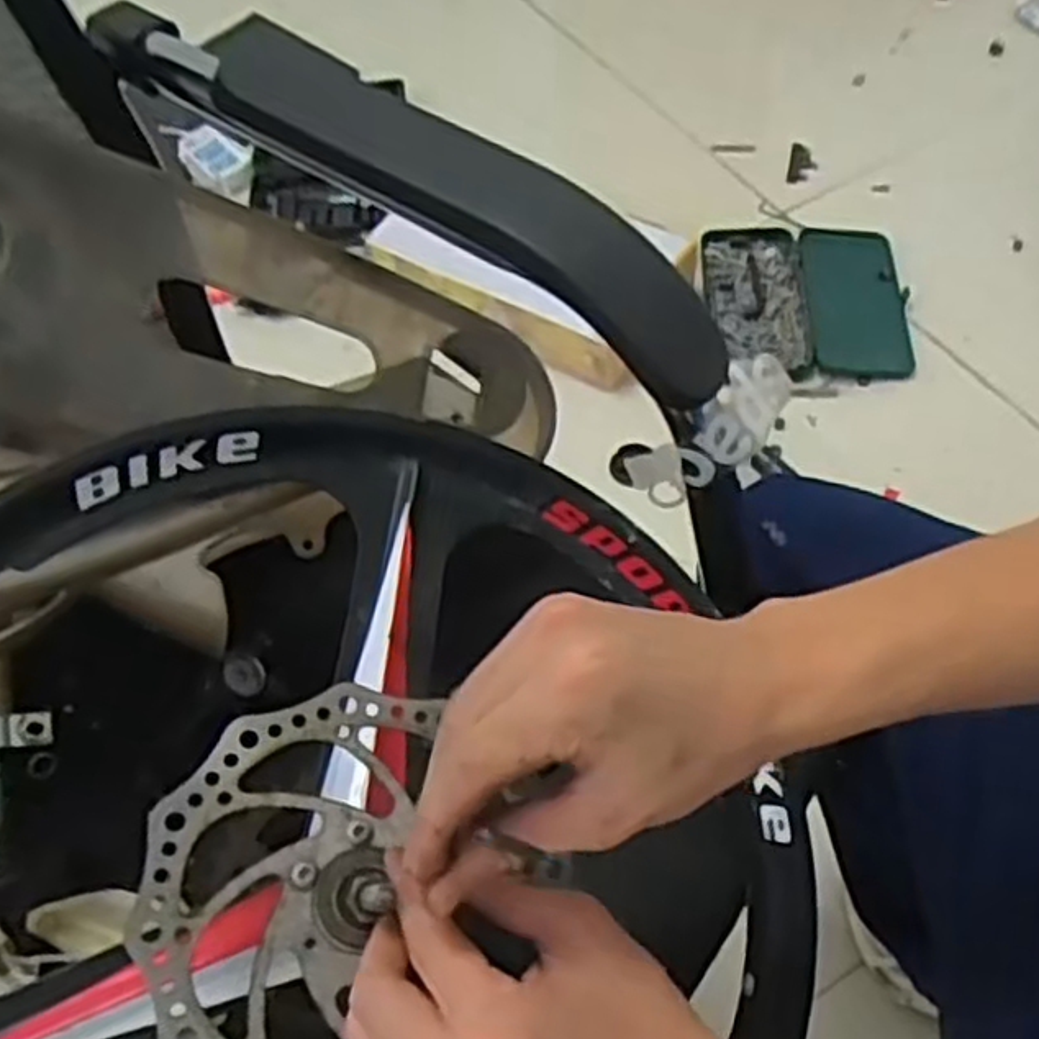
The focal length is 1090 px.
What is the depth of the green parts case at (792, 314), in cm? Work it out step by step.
Opposite edges: (701, 296), (908, 296)
Physical size ≈ 25.4 cm
Size in the image = 908 − 701 = 207 px
Depth = focal length × physical size / size in the image = 1090 × 25.4 / 207 = 133.7 cm
